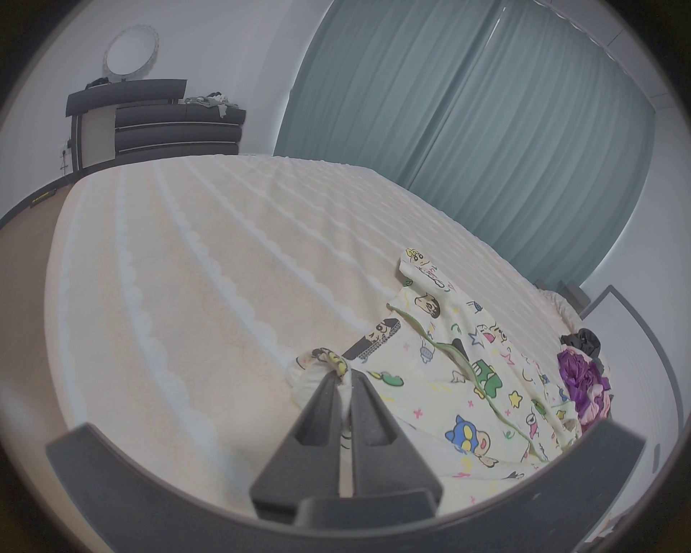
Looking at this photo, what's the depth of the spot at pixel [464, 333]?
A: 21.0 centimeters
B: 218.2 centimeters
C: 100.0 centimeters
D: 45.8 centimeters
A
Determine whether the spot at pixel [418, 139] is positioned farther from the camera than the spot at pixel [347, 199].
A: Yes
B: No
A
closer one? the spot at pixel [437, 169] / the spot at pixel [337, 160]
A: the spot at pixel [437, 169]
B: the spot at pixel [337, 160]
A
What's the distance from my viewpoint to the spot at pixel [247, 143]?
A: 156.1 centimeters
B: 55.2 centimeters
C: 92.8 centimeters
A
